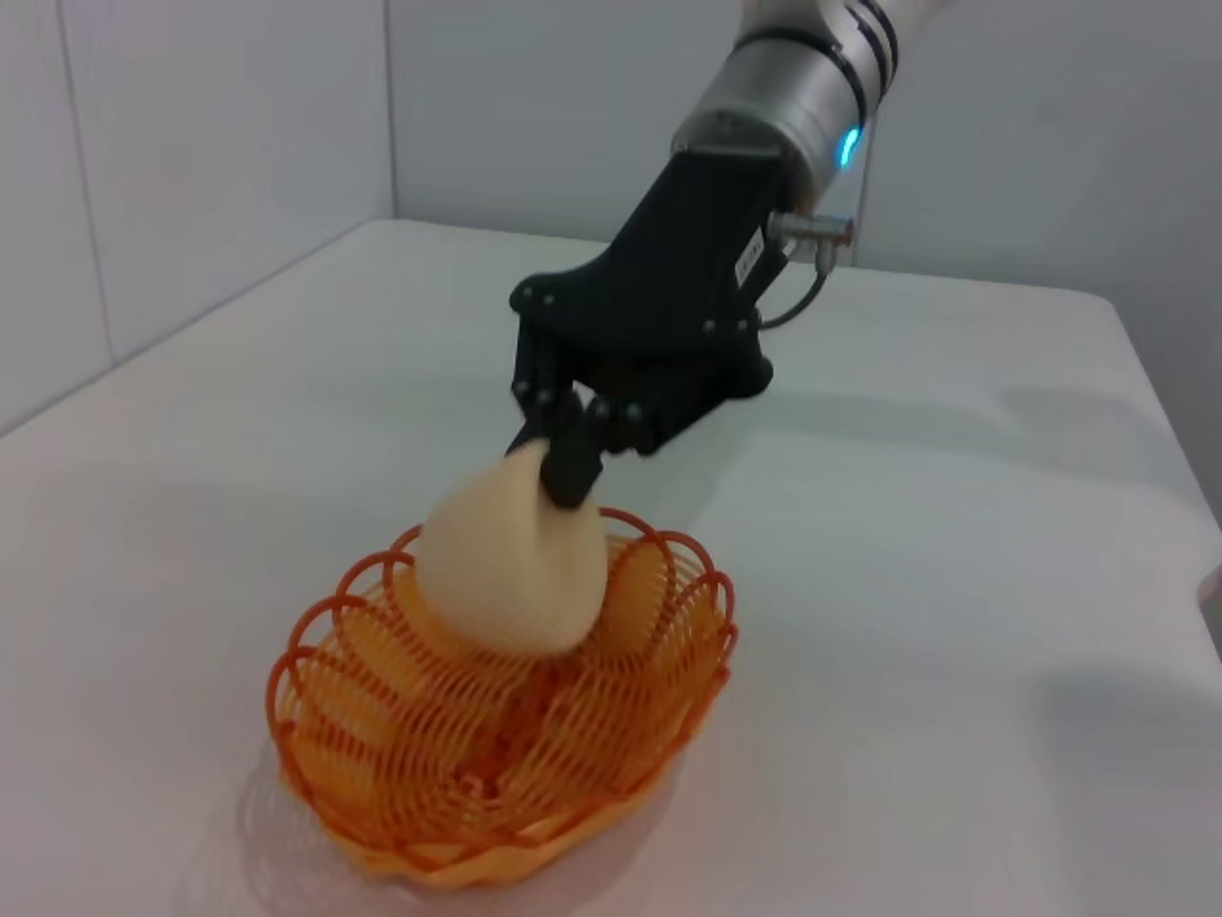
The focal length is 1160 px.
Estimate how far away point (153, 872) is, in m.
0.32
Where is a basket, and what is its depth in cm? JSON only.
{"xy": [451, 763], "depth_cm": 34.6}
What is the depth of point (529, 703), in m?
0.37
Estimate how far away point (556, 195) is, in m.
0.88
